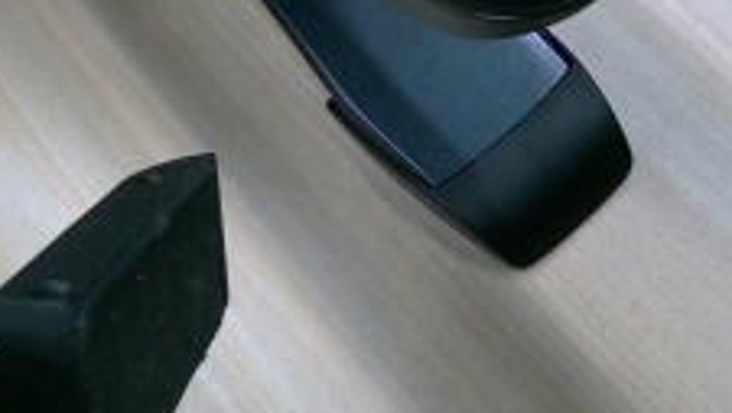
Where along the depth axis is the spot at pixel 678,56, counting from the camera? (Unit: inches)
It's about 7 inches away.
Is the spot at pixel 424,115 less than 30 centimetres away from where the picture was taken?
Yes
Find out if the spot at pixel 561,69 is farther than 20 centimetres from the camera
No
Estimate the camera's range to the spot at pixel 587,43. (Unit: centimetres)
Roughly 17 centimetres.
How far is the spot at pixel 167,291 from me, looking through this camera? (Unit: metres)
The depth is 0.08 metres.
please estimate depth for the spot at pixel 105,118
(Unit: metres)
0.19 metres, roughly.
